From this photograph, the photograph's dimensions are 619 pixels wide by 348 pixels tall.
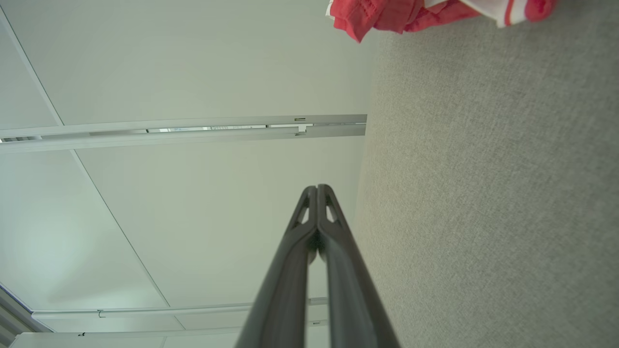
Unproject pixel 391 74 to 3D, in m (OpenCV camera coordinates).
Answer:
(0.104, -0.126, 0.298)

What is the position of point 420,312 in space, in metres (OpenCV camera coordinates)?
(0.116, 0.144, 0.246)

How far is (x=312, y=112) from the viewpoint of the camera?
738mm

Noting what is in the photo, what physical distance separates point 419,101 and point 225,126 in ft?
2.021

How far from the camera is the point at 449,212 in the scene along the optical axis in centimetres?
19.8

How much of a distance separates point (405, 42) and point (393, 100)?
6.4 cm

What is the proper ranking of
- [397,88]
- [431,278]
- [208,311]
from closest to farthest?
[431,278] < [397,88] < [208,311]

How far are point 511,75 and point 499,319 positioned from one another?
0.157 meters

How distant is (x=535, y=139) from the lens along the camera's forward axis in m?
0.126

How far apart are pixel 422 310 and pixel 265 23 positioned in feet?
2.208

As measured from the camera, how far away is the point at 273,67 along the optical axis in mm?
658

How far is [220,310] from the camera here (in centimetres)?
120.0

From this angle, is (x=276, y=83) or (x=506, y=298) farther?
(x=276, y=83)

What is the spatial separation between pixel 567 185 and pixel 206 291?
4.278 feet

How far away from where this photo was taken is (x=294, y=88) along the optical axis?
0.694 meters

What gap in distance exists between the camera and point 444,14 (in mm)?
182

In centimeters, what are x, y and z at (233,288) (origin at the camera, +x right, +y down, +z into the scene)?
(-36.1, 54.0, 112.4)

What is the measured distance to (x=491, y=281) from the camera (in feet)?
0.523

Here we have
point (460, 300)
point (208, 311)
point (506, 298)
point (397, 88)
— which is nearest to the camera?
point (506, 298)

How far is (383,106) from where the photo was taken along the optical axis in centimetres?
33.1

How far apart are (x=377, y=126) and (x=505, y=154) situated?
8.58 inches

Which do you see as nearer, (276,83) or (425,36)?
(425,36)

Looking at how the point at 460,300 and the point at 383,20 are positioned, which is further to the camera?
the point at 460,300
